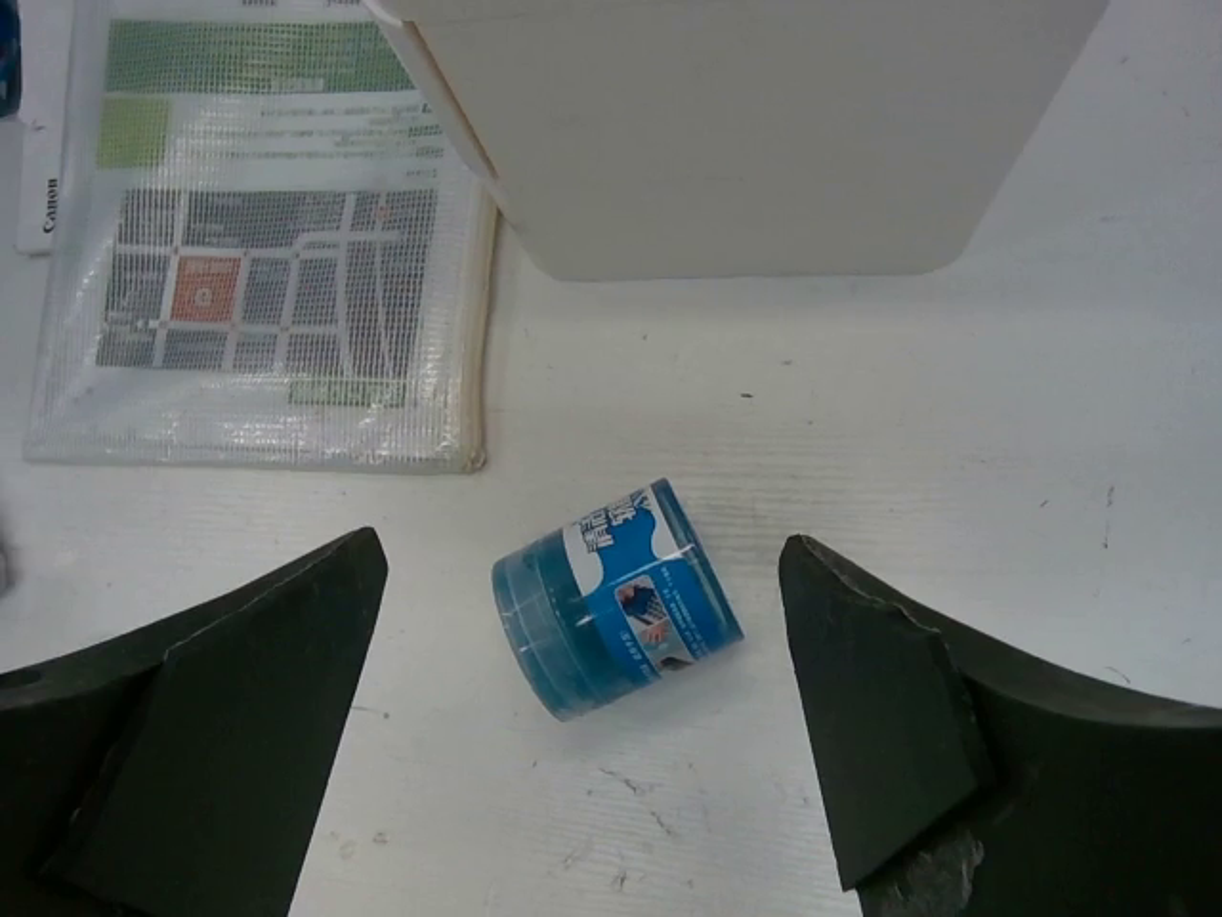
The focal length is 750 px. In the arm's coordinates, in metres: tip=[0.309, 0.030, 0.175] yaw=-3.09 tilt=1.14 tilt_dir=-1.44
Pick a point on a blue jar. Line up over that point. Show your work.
Blue jar: pixel (613, 602)
Where the gripper would land: (644, 592)
Gap right in the image ≈ -0.010 m
Gap up in the image ≈ -0.003 m
Image right, in the arm's axes = (cos(yaw), sin(yaw)) = (cos(-3.09), sin(-3.09)) = (-0.999, -0.052)
Image up, in the arm's axes = (-sin(yaw), cos(yaw)) = (0.052, -0.999)
Move = gap right × image right + gap up × image up = -0.010 × (-0.999, -0.052) + (-0.003) × (0.052, -0.999) = (0.010, 0.004) m
New position = tip + move = (0.309, 0.030) + (0.010, 0.004) = (0.319, 0.034) m
Distance to move = √(0.010² + 0.004²) = 0.011 m
Lined up to begin with (within 0.02 m)? 0.011 < 0.02, so yes
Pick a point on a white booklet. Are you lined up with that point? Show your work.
White booklet: pixel (270, 291)
Where the gripper would land: (644, 592)
Gap right in the image ≈ -0.186 m
Gap up in the image ≈ 0.147 m
Image right, in the arm's axes = (cos(yaw), sin(yaw)) = (cos(-3.09), sin(-3.09)) = (-0.999, -0.052)
Image up, in the arm's axes = (-sin(yaw), cos(yaw)) = (0.052, -0.999)
Move = gap right × image right + gap up × image up = -0.186 × (-0.999, -0.052) + 0.147 × (0.052, -0.999) = (0.193, -0.137) m
New position = tip + move = (0.309, 0.030) + (0.193, -0.137) = (0.502, -0.107) m
Distance to move = √(0.193² + (-0.137)²) = 0.237 m
Lined up (within 0.02 m)? 0.237 ≥ 0.02, so no
